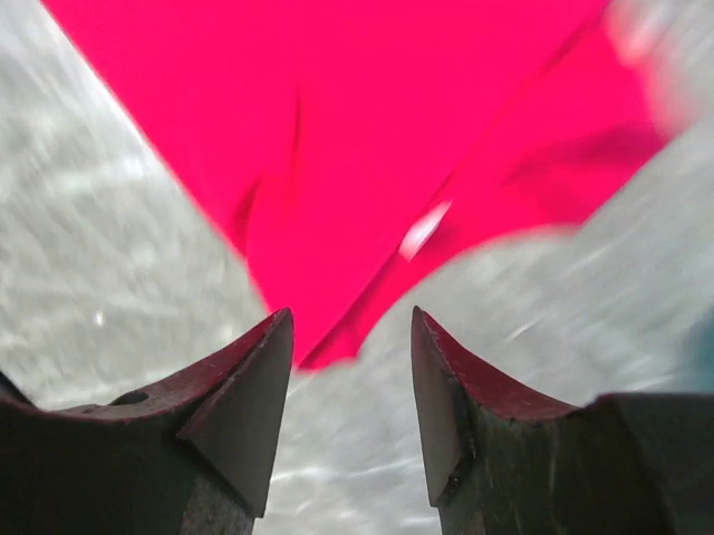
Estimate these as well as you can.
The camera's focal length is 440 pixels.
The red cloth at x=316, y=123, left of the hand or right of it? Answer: left
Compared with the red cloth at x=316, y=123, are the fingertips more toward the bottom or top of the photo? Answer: bottom
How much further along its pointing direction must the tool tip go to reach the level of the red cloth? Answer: 13.7 cm
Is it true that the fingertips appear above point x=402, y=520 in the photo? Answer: yes
